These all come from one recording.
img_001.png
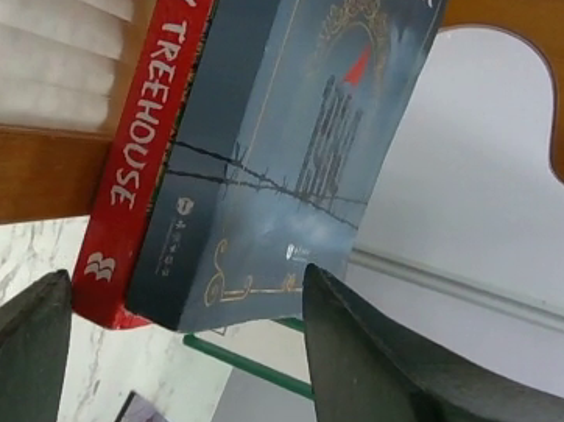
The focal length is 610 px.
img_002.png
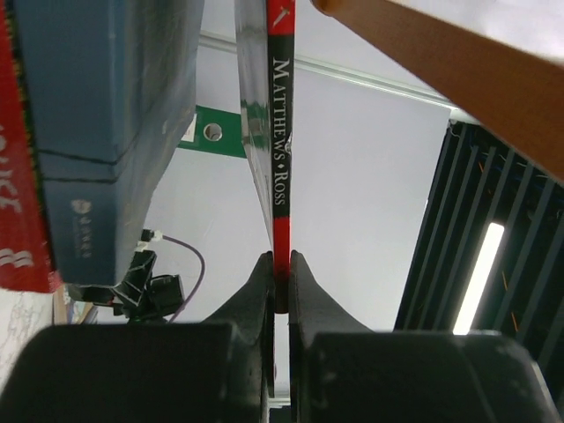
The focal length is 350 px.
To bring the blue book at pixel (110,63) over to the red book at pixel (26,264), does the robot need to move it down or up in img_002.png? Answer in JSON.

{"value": "down"}

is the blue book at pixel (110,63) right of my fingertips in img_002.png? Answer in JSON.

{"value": false}

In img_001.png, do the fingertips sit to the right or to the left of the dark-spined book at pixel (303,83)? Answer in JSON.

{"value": "left"}

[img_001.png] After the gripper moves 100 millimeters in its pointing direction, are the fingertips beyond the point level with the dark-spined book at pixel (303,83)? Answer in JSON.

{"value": true}

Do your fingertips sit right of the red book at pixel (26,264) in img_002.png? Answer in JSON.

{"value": true}

